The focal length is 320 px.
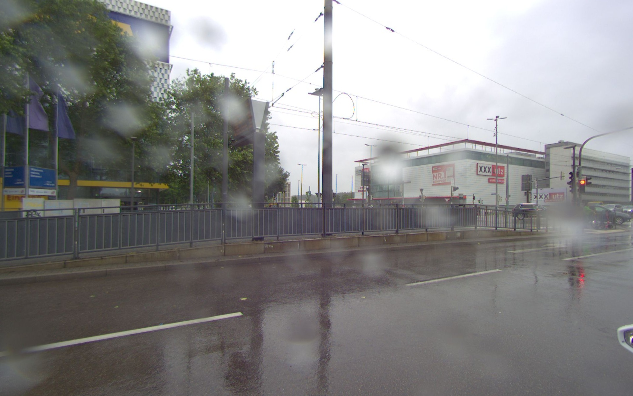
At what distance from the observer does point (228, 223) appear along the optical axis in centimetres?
782

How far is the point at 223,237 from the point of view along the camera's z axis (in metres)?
8.02

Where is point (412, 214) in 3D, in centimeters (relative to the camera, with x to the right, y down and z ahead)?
(321, 45, 1117)

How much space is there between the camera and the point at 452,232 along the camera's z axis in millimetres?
12011

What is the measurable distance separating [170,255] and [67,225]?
1941mm

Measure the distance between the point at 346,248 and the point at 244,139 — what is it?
4067 millimetres

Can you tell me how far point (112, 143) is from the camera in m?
30.4

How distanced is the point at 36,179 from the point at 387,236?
28648mm

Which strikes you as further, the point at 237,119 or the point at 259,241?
the point at 237,119

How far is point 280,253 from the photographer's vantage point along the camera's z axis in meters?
8.04

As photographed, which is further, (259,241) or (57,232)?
(259,241)

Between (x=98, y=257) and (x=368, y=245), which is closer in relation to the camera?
(x=98, y=257)

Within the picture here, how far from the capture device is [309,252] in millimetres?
8382

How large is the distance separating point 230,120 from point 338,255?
4.97 m

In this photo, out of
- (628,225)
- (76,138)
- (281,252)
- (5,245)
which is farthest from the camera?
(76,138)

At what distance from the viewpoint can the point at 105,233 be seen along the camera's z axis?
6.55m

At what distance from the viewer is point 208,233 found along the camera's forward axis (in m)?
7.59

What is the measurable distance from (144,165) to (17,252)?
28771 millimetres

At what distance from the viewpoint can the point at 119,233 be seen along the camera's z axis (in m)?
6.70

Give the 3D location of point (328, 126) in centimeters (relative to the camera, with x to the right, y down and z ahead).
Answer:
(30, -214, 975)

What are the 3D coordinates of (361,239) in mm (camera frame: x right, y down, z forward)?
(1284, 1132, 9790)

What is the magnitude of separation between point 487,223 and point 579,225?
36.6 feet

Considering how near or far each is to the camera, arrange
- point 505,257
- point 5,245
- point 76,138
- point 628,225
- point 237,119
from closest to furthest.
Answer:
point 5,245, point 237,119, point 505,257, point 628,225, point 76,138
